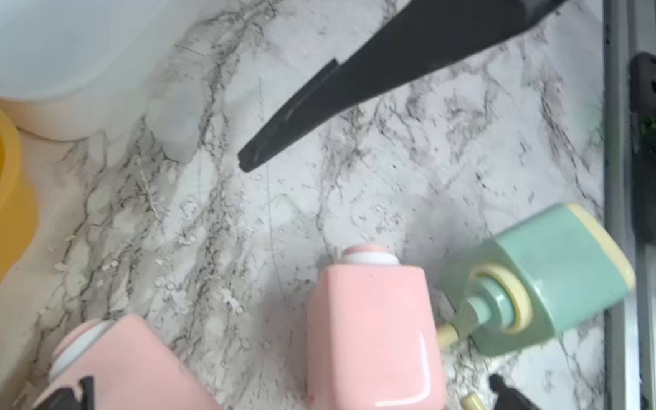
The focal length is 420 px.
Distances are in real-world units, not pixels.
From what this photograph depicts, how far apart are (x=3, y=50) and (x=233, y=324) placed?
27.8 centimetres

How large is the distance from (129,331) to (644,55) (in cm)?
49.7

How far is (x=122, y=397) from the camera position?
16.2 cm

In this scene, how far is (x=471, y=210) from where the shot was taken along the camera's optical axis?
0.33m

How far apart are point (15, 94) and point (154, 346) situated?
161 millimetres

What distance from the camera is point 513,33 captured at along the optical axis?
80 millimetres

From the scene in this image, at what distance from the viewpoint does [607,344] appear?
12.04 inches

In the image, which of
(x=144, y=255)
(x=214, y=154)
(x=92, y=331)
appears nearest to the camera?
(x=92, y=331)

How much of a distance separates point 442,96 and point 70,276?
313 millimetres

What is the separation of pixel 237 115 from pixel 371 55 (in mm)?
247

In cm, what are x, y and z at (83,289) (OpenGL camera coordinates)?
(-15.2, -4.9, -24.7)

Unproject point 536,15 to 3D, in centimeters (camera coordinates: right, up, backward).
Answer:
(3.7, 3.2, -7.8)

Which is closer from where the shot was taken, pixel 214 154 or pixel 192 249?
pixel 192 249

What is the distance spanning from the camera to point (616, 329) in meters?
0.31

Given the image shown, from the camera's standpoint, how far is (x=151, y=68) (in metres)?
0.31

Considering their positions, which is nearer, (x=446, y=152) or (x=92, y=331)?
(x=92, y=331)

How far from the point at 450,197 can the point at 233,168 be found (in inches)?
6.43

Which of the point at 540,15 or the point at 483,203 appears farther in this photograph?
the point at 483,203

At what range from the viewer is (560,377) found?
0.949ft

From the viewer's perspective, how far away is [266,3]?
378 millimetres

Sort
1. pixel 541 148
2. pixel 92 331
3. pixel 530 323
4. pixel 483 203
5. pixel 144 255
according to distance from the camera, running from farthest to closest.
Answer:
pixel 541 148 → pixel 483 203 → pixel 144 255 → pixel 530 323 → pixel 92 331

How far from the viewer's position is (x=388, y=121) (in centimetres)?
34.6

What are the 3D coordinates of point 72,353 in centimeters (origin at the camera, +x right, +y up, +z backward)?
(-10.7, -5.8, -16.8)
